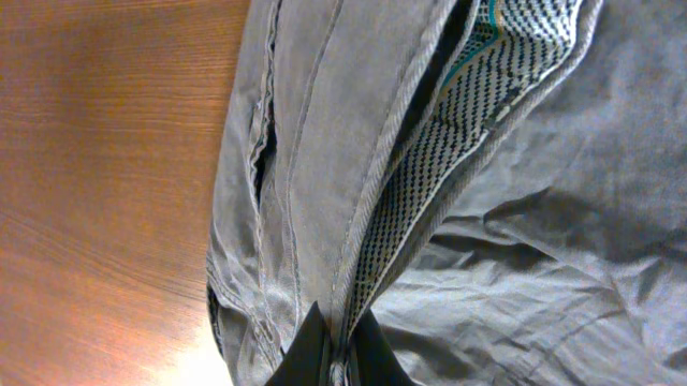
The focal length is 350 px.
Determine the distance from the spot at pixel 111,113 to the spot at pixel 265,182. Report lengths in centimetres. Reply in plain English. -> It comes to 21.3 centimeters.
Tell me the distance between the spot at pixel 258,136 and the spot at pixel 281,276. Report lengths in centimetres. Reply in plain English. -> About 10.0 centimeters.
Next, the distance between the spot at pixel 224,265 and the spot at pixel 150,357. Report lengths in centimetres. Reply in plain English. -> Roughly 20.3 centimeters.
